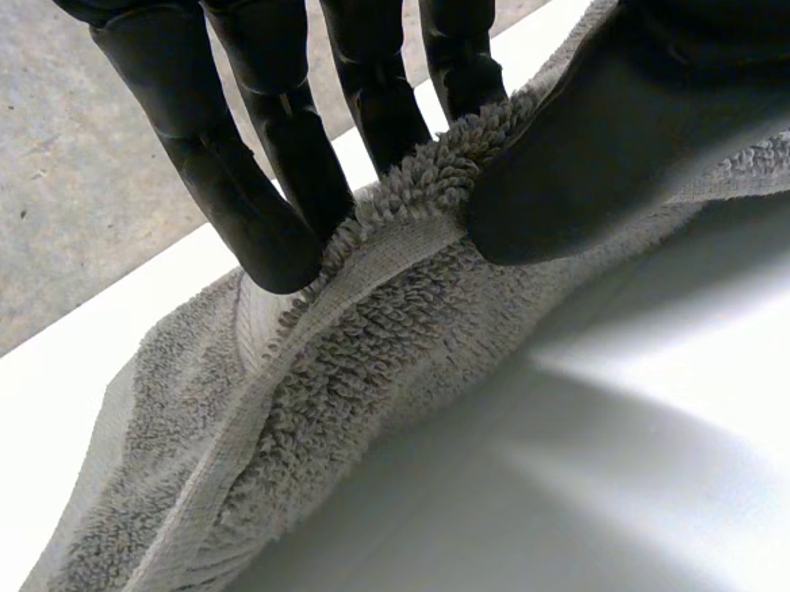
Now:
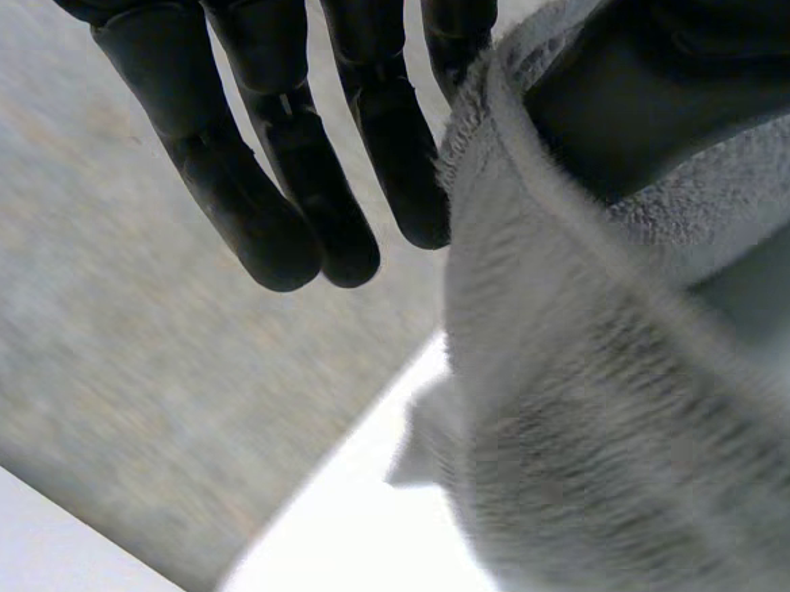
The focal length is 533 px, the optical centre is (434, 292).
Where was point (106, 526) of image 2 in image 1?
out of view
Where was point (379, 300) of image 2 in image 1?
[52, 228]
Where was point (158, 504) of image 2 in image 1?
out of view
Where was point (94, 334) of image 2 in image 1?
out of view
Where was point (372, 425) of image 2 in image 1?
[3, 368]
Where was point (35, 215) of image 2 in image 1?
out of view
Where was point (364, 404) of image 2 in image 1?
[6, 344]
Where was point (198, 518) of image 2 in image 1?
out of view
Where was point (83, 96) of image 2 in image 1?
out of view
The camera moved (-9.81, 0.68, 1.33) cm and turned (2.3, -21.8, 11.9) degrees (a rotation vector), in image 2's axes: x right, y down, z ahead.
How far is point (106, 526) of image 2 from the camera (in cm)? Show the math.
In image 1: out of view, so can't triangulate
Depth by eye ≈ 54.6 cm
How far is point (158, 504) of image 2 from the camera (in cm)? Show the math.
In image 1: out of view, so can't triangulate
Depth by eye ≈ 56.0 cm
